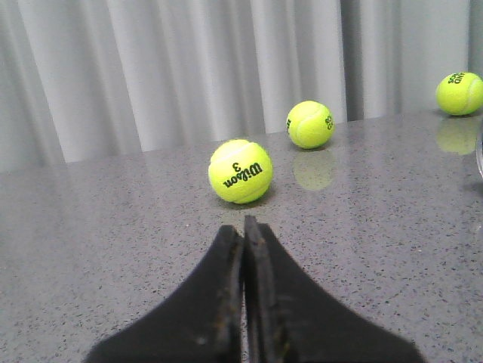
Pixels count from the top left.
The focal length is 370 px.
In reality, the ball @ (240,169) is 2.6 in wide.
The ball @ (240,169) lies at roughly 14.4 in from the camera.
